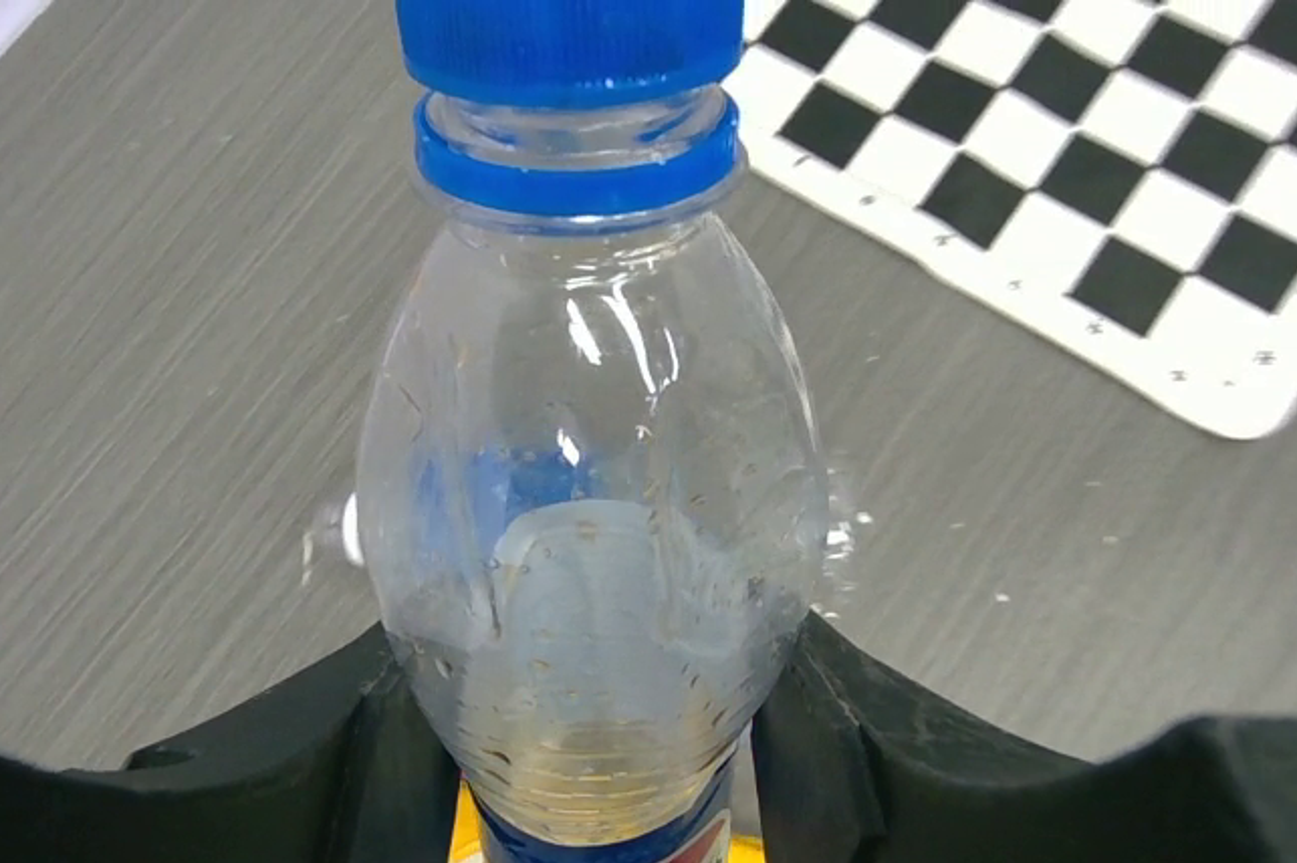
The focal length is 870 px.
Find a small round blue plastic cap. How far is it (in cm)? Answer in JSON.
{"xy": [573, 55], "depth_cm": 6.5}
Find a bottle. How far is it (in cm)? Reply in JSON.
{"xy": [592, 472], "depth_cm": 8.3}
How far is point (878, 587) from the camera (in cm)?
35.4
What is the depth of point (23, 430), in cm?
41.6
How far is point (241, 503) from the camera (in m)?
0.39
